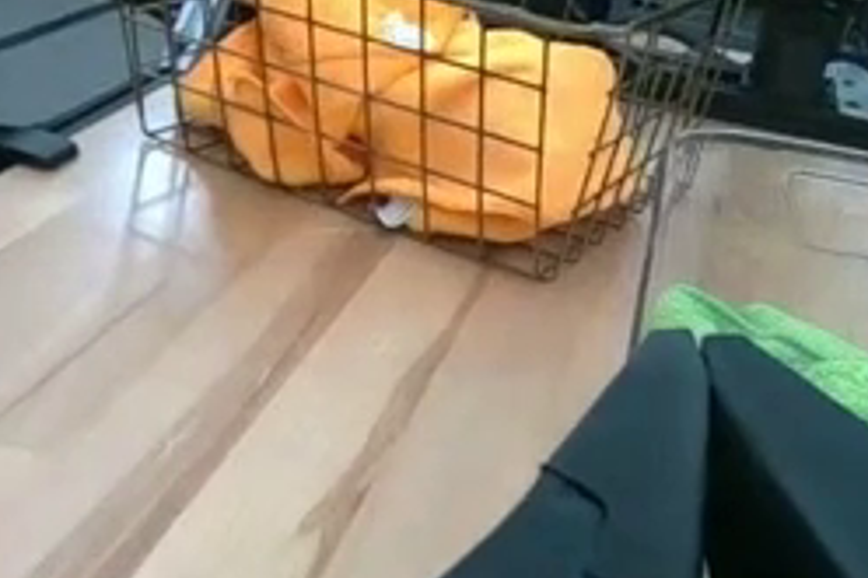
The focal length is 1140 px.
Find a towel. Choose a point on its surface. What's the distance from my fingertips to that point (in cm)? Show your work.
Where the fingertips would meet: at (709, 374), depth ≈ 10.9 cm
Towel: at (425, 110), depth ≈ 50.6 cm
Forward = object depth - fingertip depth = 50.6 - 10.9 = 39.7 cm
Right of the fingertips ≈ -8.8 cm
Down from the fingertips ≈ -5.0 cm
Distance = √(forward² + right² + down²) = √(39.7² + (-8.8)² + (-5.0)²) = 41.0 cm
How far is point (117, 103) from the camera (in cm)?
60.8
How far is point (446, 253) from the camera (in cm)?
51.0
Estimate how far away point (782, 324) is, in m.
0.374
